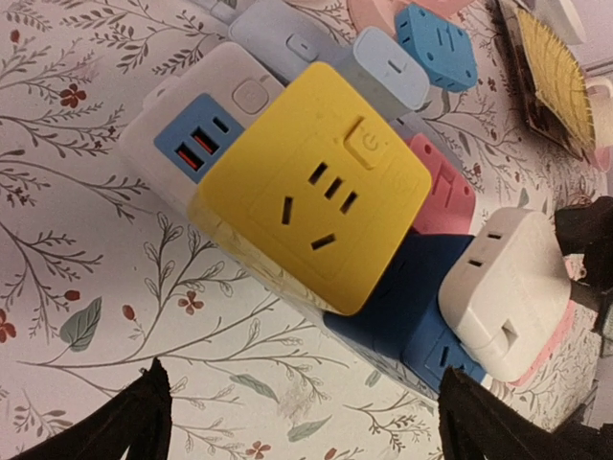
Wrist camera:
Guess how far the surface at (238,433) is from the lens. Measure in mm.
Roughly 163 mm
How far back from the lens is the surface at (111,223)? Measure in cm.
Roughly 14.2 cm
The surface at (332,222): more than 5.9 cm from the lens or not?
Yes
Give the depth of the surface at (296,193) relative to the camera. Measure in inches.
Roughly 3.5 in
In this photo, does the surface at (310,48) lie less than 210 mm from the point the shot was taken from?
Yes
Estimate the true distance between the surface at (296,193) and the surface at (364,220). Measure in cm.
Roughly 2.3 cm
